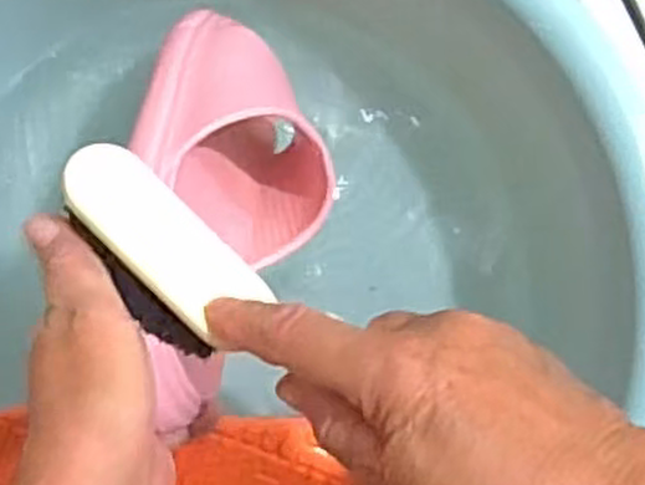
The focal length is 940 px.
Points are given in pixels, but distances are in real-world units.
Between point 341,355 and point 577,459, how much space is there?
0.242ft

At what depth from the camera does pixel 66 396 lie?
31.3cm

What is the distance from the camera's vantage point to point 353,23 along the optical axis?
541 millimetres

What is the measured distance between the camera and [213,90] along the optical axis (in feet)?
1.435

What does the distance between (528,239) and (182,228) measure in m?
0.255

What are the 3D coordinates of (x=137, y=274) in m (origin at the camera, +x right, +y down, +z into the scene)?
(-0.068, 0.012, 0.340)

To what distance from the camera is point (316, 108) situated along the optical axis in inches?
23.11

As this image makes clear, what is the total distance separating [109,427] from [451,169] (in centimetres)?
31.7

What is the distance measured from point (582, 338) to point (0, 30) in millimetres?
353

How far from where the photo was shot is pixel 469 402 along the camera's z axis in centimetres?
27.2

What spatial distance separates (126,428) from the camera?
12.30 inches

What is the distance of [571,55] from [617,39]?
0.289 metres

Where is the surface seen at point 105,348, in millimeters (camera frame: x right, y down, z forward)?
(-76, 37, 320)

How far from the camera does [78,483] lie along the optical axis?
300 mm

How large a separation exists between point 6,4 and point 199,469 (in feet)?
0.891

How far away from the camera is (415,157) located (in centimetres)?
58.0

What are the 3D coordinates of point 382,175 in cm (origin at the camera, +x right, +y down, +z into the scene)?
(3.5, -3.9, 58.1)

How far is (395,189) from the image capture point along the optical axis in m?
0.584
